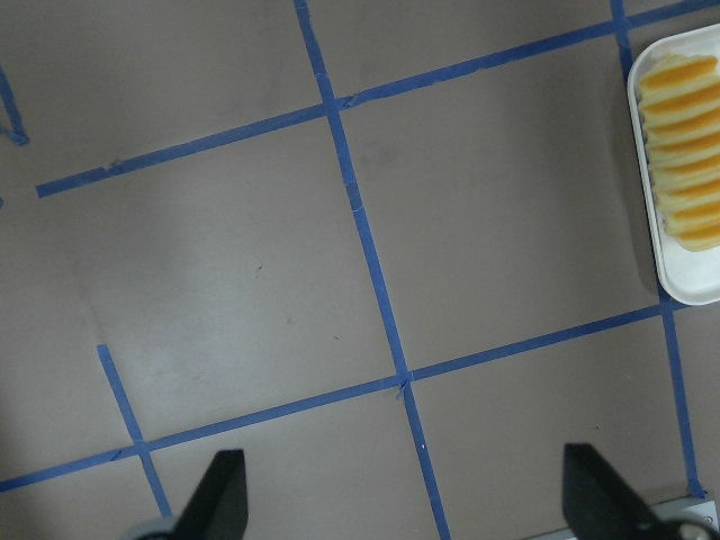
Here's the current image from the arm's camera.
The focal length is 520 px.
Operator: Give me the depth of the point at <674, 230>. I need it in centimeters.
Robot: 42.3cm
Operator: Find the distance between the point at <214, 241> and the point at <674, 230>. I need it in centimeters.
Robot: 37.6cm
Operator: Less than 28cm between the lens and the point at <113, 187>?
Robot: No
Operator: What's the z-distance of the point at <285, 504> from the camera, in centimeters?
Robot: 48.3cm
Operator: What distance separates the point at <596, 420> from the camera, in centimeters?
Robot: 47.3cm
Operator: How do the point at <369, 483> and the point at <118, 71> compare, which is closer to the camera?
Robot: The point at <118, 71>
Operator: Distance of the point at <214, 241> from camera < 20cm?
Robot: No
